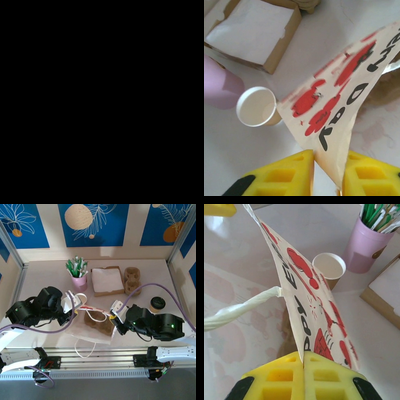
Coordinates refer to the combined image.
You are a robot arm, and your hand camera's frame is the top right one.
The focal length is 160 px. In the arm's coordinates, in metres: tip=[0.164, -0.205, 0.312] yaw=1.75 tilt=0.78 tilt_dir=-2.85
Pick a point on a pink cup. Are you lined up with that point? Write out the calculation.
Pink cup: pixel (214, 83)
Going straight down, the gripper lands at: (326, 157)
Gap right in the picture ~ -0.271 m
Gap up in the picture ~ 0.151 m
Picture right, in the arm's axes = (cos(yaw), sin(yaw)) = (cos(1.75), sin(1.75)) = (-0.178, 0.984)
Picture up, in the arm's axes = (-sin(yaw), cos(yaw)) = (-0.984, -0.178)
Move = gap right * picture right + gap up * picture up = -0.271 * (-0.178, 0.984) + 0.151 * (-0.984, -0.178) = (-0.100, -0.294) m
New position = tip + move = (0.164, -0.205) + (-0.100, -0.294) = (0.064, -0.499) m
Length of the move = sqrt((-0.100)**2 + (-0.294)**2) = 0.311 m
Lined up (within 0.02 m)? 0.311 >= 0.02, so no
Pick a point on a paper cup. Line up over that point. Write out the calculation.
Paper cup: pixel (257, 107)
Going straight down, the gripper lands at: (326, 157)
Gap right in the picture ~ -0.200 m
Gap up in the picture ~ 0.111 m
Picture right, in the arm's axes = (cos(yaw), sin(yaw)) = (cos(1.75), sin(1.75)) = (-0.178, 0.984)
Picture up, in the arm's axes = (-sin(yaw), cos(yaw)) = (-0.984, -0.178)
Move = gap right * picture right + gap up * picture up = -0.200 * (-0.178, 0.984) + 0.111 * (-0.984, -0.178) = (-0.074, -0.217) m
New position = tip + move = (0.164, -0.205) + (-0.074, -0.217) = (0.090, -0.422) m
Length of the move = sqrt((-0.074)**2 + (-0.217)**2) = 0.229 m
Lined up already (within 0.02 m)? 0.229 >= 0.02, so no
